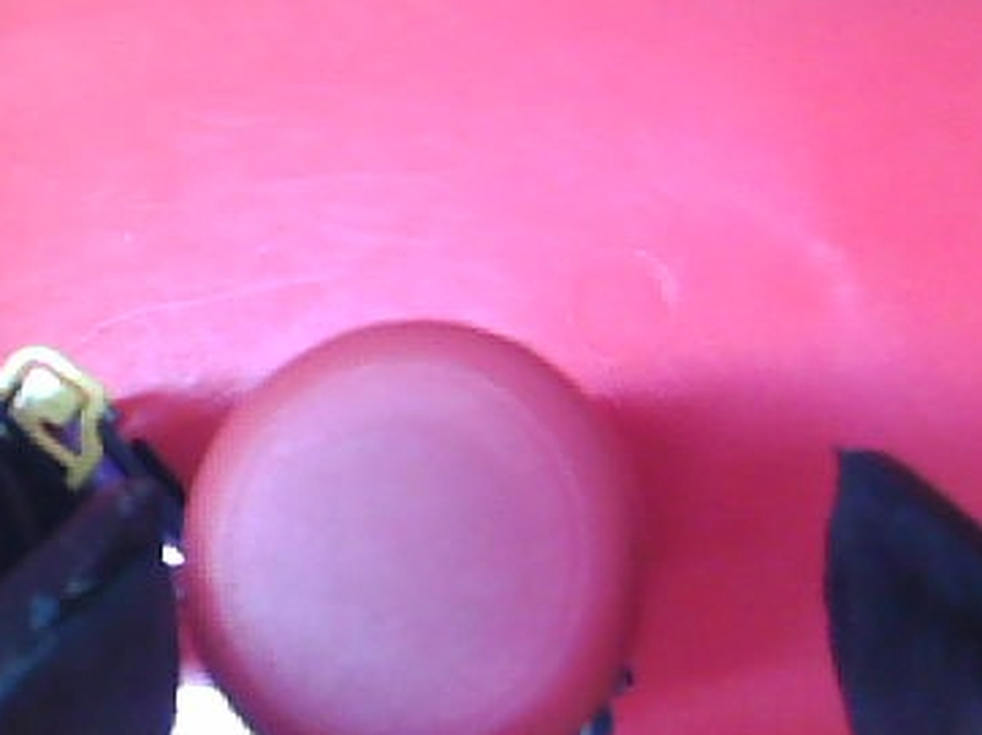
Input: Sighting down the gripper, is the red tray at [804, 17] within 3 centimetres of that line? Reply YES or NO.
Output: NO
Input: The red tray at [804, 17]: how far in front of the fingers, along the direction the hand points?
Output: Approximately 0.102 metres
